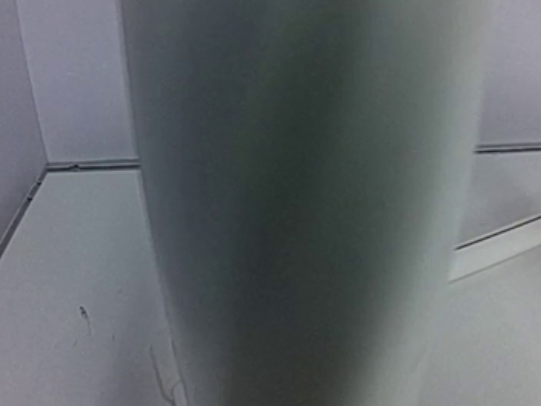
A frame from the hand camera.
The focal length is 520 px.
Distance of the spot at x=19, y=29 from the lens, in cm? 46.9 centimetres
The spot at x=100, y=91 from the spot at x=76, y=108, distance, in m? 0.035 metres
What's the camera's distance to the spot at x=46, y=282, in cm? 38.4 centimetres
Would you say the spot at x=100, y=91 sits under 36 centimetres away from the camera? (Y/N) N
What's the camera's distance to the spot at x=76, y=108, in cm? 52.6 centimetres
